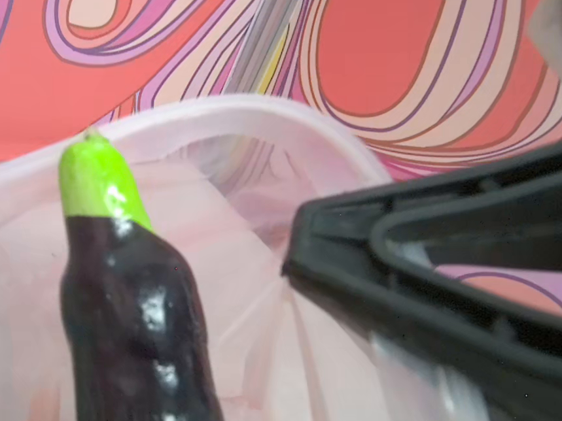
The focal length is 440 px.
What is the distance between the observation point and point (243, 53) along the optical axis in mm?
697

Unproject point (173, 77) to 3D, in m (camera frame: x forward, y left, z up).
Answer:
(0.634, 0.158, 0.180)

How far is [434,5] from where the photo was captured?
0.558m

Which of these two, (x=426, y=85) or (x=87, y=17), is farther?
(x=426, y=85)

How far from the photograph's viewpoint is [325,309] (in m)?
0.082

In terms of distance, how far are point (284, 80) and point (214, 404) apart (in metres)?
0.641

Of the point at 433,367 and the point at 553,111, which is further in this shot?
the point at 553,111

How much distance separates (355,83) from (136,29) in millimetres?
286

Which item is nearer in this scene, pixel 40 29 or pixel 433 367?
pixel 433 367

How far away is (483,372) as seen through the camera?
2.75 inches

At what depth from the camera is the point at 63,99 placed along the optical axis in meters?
0.523

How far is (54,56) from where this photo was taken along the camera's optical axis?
0.487 meters

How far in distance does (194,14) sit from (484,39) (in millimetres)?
331

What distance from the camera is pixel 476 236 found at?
0.091 metres

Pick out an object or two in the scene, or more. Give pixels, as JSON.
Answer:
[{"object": "dark cucumber", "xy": [140, 354]}]

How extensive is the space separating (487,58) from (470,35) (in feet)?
0.098

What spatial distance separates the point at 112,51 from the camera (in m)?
0.541

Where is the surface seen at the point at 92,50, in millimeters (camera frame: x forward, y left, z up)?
(519, 233, 187)
